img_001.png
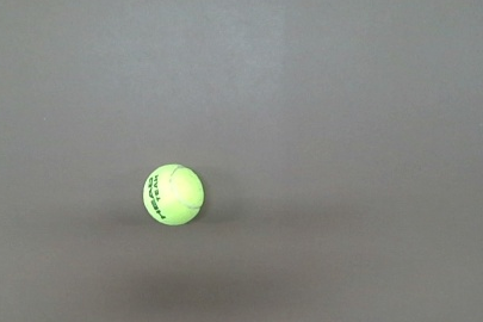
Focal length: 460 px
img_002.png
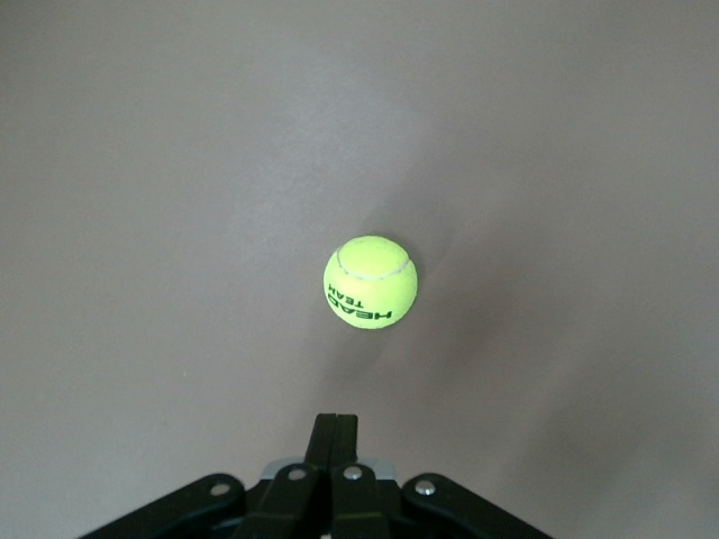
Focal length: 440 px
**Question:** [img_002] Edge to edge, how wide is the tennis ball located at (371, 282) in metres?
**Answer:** That'd be about 0.064 m.

